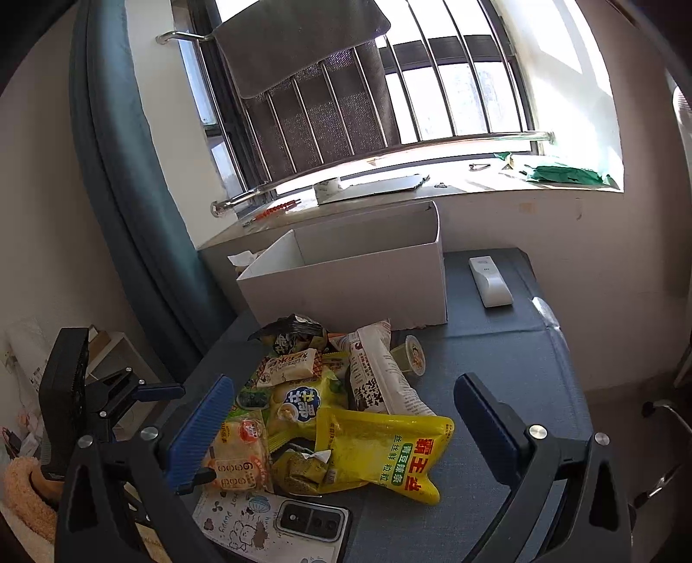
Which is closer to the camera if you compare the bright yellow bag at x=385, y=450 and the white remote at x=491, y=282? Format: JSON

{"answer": "bright yellow bag"}

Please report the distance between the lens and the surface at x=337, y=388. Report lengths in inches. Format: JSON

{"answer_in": 10.6}

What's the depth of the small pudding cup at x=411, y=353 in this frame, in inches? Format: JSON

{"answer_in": 11.0}

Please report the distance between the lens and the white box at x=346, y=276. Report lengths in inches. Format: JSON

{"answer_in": 13.1}

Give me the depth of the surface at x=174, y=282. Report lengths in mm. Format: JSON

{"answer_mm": 665}

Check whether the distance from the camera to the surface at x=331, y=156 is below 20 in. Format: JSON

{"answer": false}

